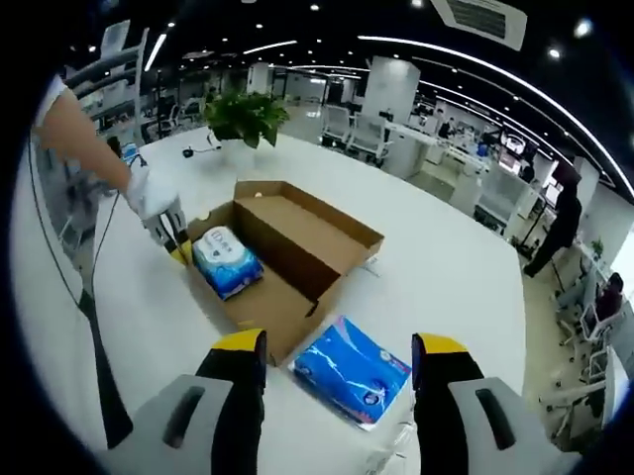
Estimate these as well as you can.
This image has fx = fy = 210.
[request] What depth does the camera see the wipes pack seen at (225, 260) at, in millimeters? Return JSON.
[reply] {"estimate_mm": 322}
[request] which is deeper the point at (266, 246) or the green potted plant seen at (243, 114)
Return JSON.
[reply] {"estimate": "green potted plant seen at (243, 114)"}
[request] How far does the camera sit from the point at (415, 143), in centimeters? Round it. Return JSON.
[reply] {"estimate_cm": 272}
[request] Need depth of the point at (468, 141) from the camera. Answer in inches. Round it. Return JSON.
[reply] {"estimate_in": 158}
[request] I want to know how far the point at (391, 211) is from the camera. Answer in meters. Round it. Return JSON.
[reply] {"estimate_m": 0.67}
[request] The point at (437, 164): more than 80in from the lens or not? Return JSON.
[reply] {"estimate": true}
